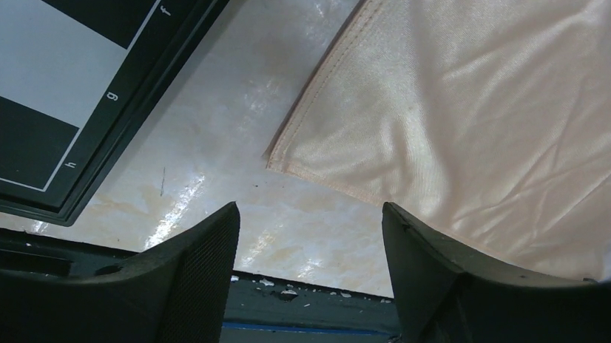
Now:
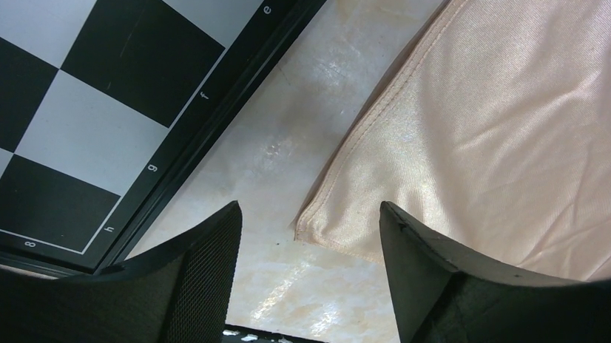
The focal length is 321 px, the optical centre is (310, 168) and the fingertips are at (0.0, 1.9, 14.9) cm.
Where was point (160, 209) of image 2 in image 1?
[126, 144]
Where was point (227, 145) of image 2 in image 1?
[198, 76]
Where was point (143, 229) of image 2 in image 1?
[109, 165]
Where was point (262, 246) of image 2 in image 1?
[240, 188]
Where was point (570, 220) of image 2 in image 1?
[551, 162]
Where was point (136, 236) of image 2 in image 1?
[102, 173]
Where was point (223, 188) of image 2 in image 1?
[196, 125]
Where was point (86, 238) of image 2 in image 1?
[46, 174]
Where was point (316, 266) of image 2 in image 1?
[296, 209]
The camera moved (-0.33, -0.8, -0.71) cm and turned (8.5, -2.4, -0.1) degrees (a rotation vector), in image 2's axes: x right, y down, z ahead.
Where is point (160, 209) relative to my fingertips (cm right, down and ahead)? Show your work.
In image 1: (126, 144)
Lens distortion: small
Corrected for the turn = (126, 144) rotated by (-8.5, 2.4, 0.1) degrees = (143, 191)
Shift in y = 191 − 209 = -18 px
Pixels from centre = 191 − 168 = 23 px
Depth = (focal length × move down − pixels from centre × move ahead) ÷ shift = (321 × (-0.8) − 23 × (-0.71)) ÷ (-18) = (-256.8 − (-16.33)) ÷ (-18) = -240.47 ÷ (-18) = 13.4 cm
Right of the camera = (x − centre x) × depth ÷ focal length = (160 − 310) × 13.4 ÷ 321 = -6.3 cm
Down from the camera = (y − centre y) × depth ÷ focal length = (209 − 168) × 13.4 ÷ 321 = 1.7 cm
Offset = (right, down, depth) − fingertips = (-6.3, 1.7, 13.4) − (0.0, 1.9, 14.9) = (-6.3, -0.2, -1.5) cm
Is that point where the fingertips would close? no
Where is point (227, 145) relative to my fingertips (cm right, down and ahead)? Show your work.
In image 1: (198, 76)
Lens distortion: small
Corrected for the turn = (198, 76) rotated by (-8.5, 2.4, 0.1) degrees = (216, 126)
Shift in y = 126 − 145 = -19 px
Pixels from centre = 126 − 168 = -42 px
Depth = (focal length × move down − pixels from centre × move ahead) ÷ shift = (321 × (-0.8) − (-42) × (-0.71)) ÷ (-19) = (-256.8 − 29.82) ÷ (-19) = -286.62 ÷ (-19) = 15.1 cm
Right of the camera = (x − centre x) × depth ÷ focal length = (227 − 310) × 15.1 ÷ 321 = -3.9 cm
Down from the camera = (y − centre y) × depth ÷ focal length = (145 − 168) × 15.1 ÷ 321 = -1.1 cm
Offset = (right, down, depth) − fingertips = (-3.9, -1.1, 15.1) − (0.0, 1.9, 14.9) = (-3.9, -3.0, 0.2) cm
Is that point where the fingertips would close? no
